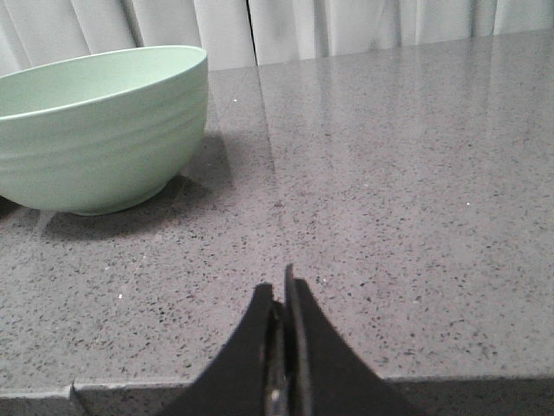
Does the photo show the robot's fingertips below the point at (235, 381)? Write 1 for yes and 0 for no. 0
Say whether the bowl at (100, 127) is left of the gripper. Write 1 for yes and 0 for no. 1
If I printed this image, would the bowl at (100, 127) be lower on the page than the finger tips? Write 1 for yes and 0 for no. 0
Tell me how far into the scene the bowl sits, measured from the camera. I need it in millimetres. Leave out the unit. 253
